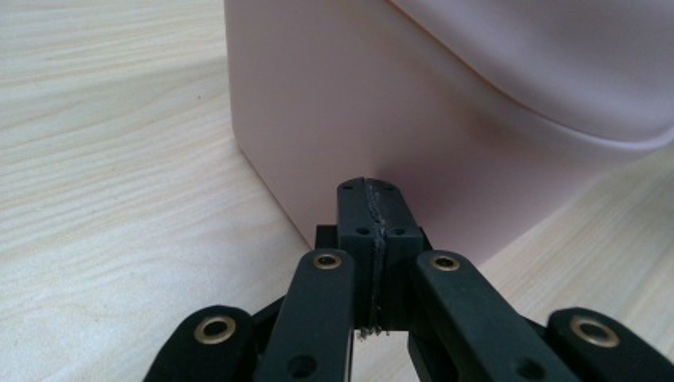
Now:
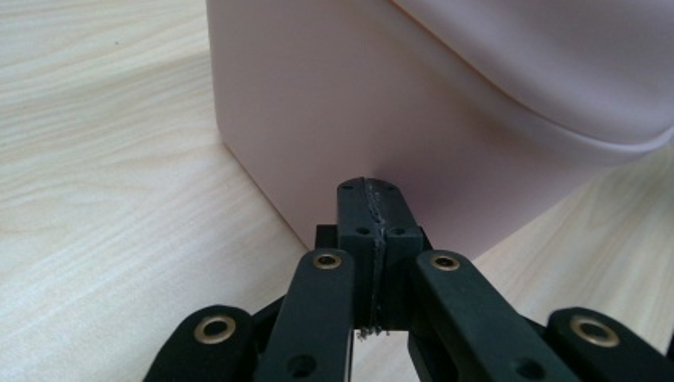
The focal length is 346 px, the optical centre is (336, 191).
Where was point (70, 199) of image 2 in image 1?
[155, 278]
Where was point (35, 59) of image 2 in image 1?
[123, 116]
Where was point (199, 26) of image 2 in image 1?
hidden
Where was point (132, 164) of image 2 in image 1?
[215, 237]
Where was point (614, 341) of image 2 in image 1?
on the gripper
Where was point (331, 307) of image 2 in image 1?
on the gripper
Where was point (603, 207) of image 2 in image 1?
out of view
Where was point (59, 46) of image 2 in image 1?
[145, 101]
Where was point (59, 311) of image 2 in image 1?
out of view
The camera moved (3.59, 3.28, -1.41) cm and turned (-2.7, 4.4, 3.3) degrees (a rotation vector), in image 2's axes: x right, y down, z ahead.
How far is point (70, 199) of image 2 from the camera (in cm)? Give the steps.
In image 1: (155, 278)
Lens distortion: small
Corrected for the turn = (155, 278) rotated by (2.7, -4.4, -3.3) degrees = (127, 276)
Shift in y = 276 − 199 = 77 px
Pixels from centre = 276 − 191 = 85 px
Depth = (focal length × move down − pixels from centre × move ahead) / shift = (346 × 3.28 − 85 × (-1.41)) / 77 = (1134.88 − (-119.85)) / 77 = 1254.73 / 77 = 16.3 cm
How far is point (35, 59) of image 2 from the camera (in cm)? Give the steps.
In image 1: (123, 116)
Lens distortion: small
Corrected for the turn = (123, 116) rotated by (2.7, -4.4, -3.3) degrees = (77, 108)
Shift in y = 108 − 59 = 49 px
Pixels from centre = 108 − 191 = -83 px
Depth = (focal length × move down − pixels from centre × move ahead) / shift = (346 × 3.28 − (-83) × (-1.41)) / 49 = (1134.88 − 117.03) / 49 = 1017.85 / 49 = 20.8 cm
